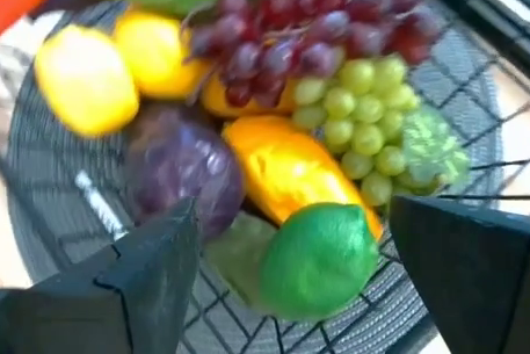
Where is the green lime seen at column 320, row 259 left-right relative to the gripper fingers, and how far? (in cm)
Relative to the jaws, the side-to-side position of the green lime seen at column 320, row 259 is 1.6 centimetres right.

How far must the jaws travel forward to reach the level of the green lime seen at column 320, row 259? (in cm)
The approach-axis offset between the TCP and the green lime seen at column 320, row 259 is 4.5 centimetres.

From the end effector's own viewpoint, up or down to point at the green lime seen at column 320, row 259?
In the camera picture, the jaws need to travel toward the green lime seen at column 320, row 259 by going down.

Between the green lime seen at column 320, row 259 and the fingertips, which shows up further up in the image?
The fingertips are further up in the image.

